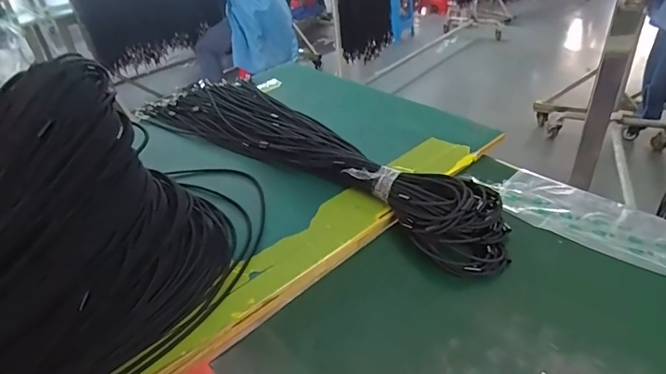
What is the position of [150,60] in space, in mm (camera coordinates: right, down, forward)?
(-977, -679, 2300)

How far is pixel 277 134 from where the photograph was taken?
0.73 metres

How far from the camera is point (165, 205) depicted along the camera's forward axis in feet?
1.64

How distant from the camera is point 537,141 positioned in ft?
6.86

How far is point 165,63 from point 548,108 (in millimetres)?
2048

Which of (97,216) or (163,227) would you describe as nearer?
(97,216)

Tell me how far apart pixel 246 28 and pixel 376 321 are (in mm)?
2104

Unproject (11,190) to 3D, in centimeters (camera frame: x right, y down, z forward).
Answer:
(-26.5, 0.3, 35.4)

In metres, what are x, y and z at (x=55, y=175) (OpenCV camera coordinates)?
(-0.242, -0.010, 0.375)

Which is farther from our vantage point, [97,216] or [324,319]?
[324,319]

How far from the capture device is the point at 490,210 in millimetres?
516

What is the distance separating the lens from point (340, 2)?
214.4 centimetres

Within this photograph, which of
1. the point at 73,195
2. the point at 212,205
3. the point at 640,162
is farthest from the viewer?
the point at 640,162

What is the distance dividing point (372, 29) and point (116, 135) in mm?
2079

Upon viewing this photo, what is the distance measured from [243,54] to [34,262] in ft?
7.01

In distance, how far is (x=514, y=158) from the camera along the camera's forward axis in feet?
7.13

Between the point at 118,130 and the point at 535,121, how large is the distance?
81.18 inches

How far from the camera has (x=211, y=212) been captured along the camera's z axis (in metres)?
0.57

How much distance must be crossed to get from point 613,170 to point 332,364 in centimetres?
164.7

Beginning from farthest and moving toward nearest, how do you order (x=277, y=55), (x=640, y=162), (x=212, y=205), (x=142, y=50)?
(x=277, y=55)
(x=142, y=50)
(x=640, y=162)
(x=212, y=205)

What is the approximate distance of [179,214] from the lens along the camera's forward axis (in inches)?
20.33

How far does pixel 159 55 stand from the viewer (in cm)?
232.6
